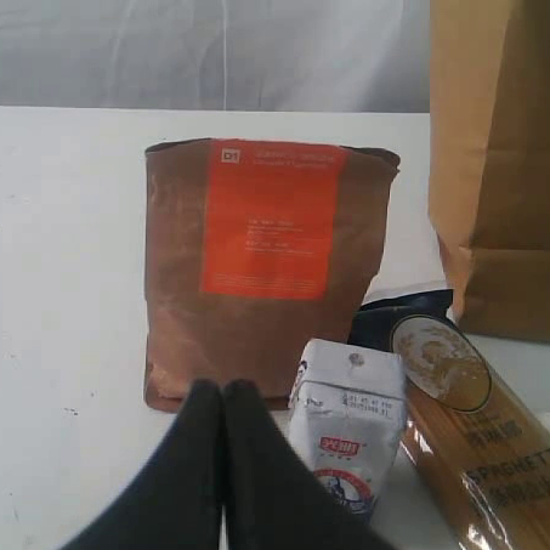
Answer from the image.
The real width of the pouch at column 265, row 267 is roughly 0.12 m.
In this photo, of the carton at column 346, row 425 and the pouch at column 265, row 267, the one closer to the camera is the carton.
